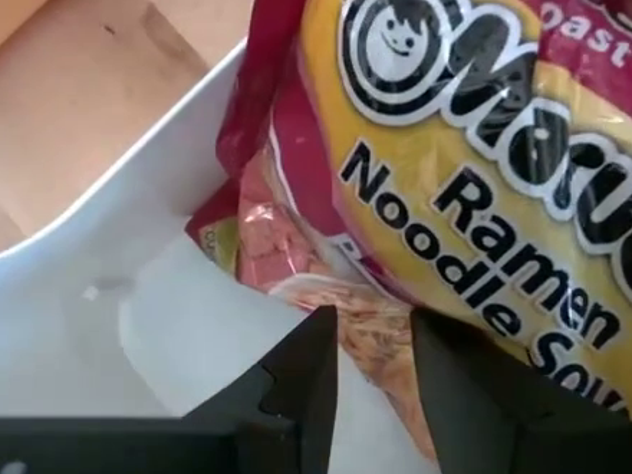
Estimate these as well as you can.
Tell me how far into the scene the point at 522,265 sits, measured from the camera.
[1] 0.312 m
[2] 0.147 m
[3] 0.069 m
3
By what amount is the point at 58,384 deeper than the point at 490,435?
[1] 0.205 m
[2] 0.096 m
2
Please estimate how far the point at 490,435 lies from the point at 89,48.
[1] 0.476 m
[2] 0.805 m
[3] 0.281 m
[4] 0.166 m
4
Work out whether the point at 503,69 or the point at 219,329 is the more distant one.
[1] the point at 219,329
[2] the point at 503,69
1
